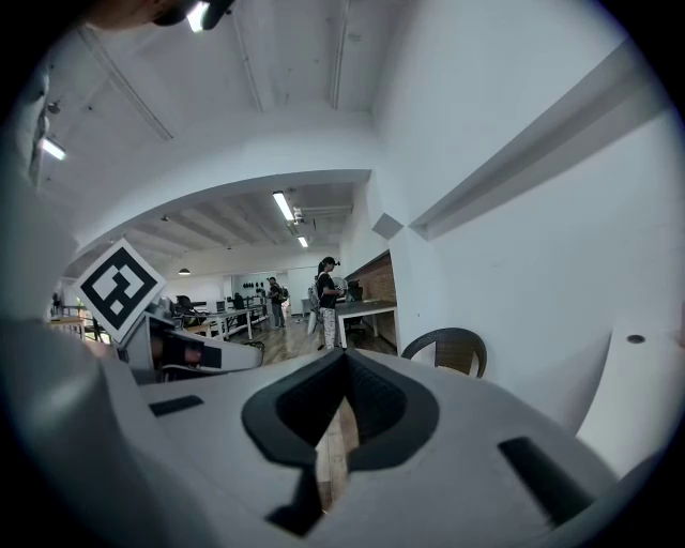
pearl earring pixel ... No pearl earring in this image.
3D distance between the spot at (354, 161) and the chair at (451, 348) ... 1.78 meters.
